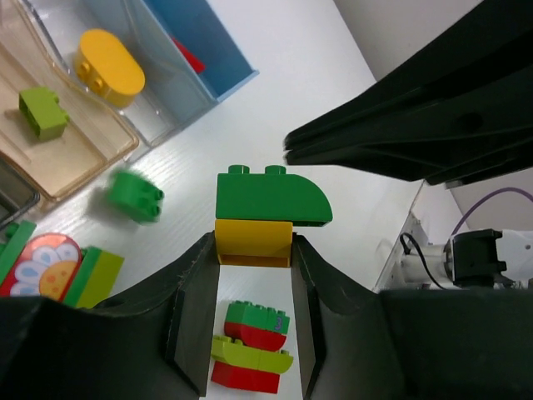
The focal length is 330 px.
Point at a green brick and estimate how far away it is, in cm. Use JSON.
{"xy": [275, 195], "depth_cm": 13.5}
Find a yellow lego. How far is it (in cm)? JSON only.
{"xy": [254, 243], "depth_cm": 13.5}
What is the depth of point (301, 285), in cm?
9.9
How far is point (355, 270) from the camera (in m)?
0.506
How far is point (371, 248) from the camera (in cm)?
54.4
